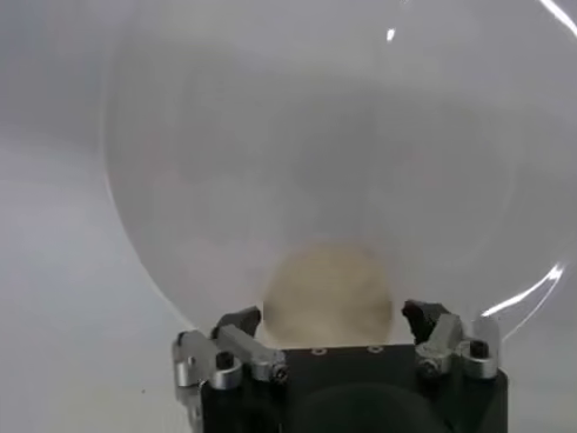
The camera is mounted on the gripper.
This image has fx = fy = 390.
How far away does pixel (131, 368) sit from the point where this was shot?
25.6 cm
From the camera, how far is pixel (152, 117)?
24.2 cm
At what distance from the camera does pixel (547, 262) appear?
25.9 cm
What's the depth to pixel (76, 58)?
24.1 cm
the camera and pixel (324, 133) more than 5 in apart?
yes
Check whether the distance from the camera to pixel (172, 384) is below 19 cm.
no
